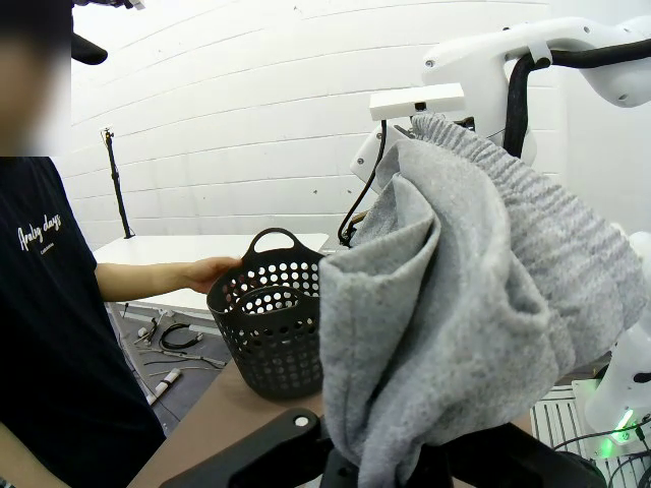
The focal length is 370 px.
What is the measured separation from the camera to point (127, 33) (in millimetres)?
1784

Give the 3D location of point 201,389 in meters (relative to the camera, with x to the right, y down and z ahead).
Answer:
(-0.685, 0.785, 1.869)

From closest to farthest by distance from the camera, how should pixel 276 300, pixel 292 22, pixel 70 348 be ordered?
pixel 70 348 < pixel 276 300 < pixel 292 22

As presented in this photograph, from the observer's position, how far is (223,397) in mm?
629

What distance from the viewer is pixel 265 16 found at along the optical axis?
1579 millimetres

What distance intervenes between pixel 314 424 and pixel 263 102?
73.72 inches

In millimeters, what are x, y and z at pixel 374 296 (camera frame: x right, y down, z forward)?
(10, 9, 72)

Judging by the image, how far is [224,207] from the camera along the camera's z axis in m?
2.048

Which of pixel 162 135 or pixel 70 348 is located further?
pixel 162 135

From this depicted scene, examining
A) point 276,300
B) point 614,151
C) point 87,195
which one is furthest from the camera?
point 87,195

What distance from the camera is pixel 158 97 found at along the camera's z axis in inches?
74.85

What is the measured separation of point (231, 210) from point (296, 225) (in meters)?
0.402

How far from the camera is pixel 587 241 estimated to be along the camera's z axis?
0.238ft

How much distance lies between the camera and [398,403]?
0.071 metres

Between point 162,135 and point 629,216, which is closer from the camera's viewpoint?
point 629,216

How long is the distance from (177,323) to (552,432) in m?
2.405

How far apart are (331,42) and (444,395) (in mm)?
1799

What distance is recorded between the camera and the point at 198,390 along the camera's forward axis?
1.862 meters

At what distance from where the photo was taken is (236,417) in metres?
0.579

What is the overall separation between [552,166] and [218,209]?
1.786m

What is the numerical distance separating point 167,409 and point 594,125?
100.25 inches

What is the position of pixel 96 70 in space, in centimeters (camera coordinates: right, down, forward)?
(-154.8, -120.8, 194.0)

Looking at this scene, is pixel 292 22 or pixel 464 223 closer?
pixel 464 223
